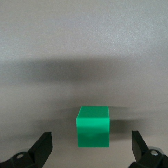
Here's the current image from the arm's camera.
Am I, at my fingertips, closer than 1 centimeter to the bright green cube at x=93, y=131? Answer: No.
